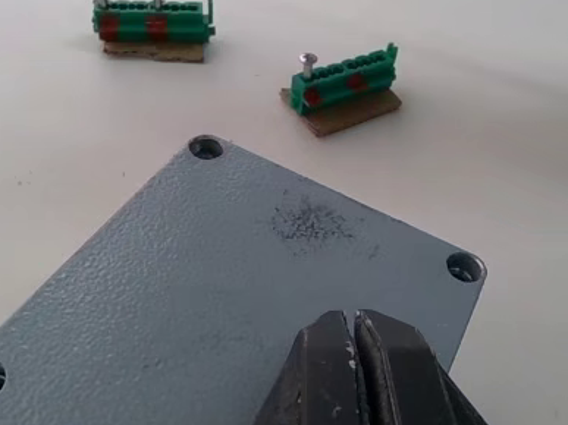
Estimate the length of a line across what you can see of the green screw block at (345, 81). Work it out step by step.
Actual size ≈ 1.5 cm
Edge pixels: (339, 61), (351, 97)
Size in the image = √((351 − 339)² + (97 − 61)²) = 38 px
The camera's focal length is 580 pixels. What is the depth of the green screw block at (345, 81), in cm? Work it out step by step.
Depth = focal length × actual size / size in the image = 580 × 1.5 / 38 = 22.9 cm
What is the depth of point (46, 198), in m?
0.184
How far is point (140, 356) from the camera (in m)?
0.097
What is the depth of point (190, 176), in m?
0.124
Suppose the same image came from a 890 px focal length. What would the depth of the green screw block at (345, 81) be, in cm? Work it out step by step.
Depth = focal length × actual size / size in the image = 890 × 1.5 / 38 = 35.1 cm
